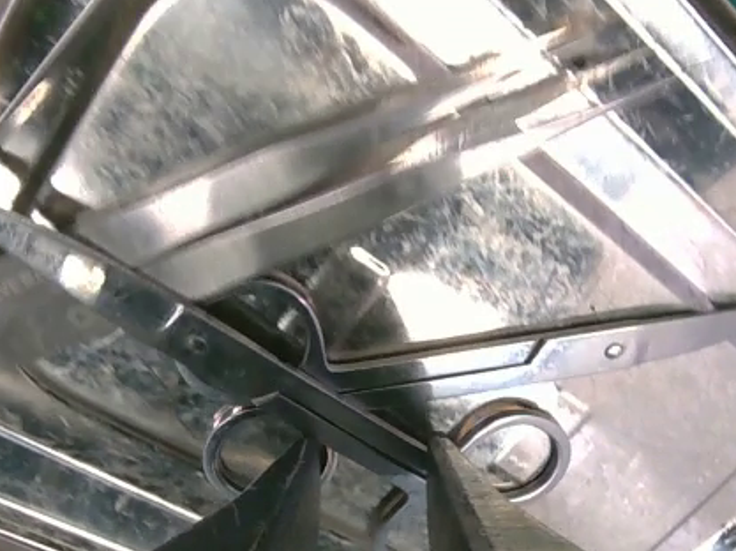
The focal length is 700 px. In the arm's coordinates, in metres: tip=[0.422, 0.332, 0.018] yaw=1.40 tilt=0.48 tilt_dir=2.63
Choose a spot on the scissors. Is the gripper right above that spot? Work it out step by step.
Scissors: pixel (320, 396)
Going straight down, the gripper lands at: (369, 454)
Error right in the picture ≈ -0.010 m
Error up in the picture ≈ 0.017 m
Picture right, in the arm's axes = (cos(yaw), sin(yaw)) = (cos(1.40), sin(1.40)) = (0.170, 0.985)
Picture up, in the arm's axes = (-sin(yaw), cos(yaw)) = (-0.985, 0.170)
Move = error right * picture right + error up * picture up = -0.010 * (0.170, 0.985) + 0.017 * (-0.985, 0.170) = (-0.018, -0.007) m
Goal = tip + move = (0.422, 0.332) + (-0.018, -0.007) = (0.404, 0.325) m
Length of the move = sqrt((-0.018)^2 + (-0.007)^2) = 0.019 m
Lined up (within 0.02 m)? 0.019 < 0.02, so yes
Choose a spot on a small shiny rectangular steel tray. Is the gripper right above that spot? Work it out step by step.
Small shiny rectangular steel tray: pixel (733, 465)
Going straight down, the gripper lands at: (369, 454)
Error right in the picture ≈ 0.096 m
Error up in the picture ≈ -0.017 m
Picture right, in the arm's axes = (cos(yaw), sin(yaw)) = (cos(1.40), sin(1.40)) = (0.170, 0.985)
Picture up, in the arm's axes = (-sin(yaw), cos(yaw)) = (-0.985, 0.170)
Move = error right * picture right + error up * picture up = 0.096 * (0.170, 0.985) + (-0.017) * (-0.985, 0.170) = (0.033, 0.092) m
Goal = tip + move = (0.422, 0.332) + (0.033, 0.092) = (0.455, 0.424) m
Length of the move = sqrt(0.033^2 + 0.092^2) = 0.098 m
Lined up (within 0.02 m)? 0.098 >= 0.02, so no
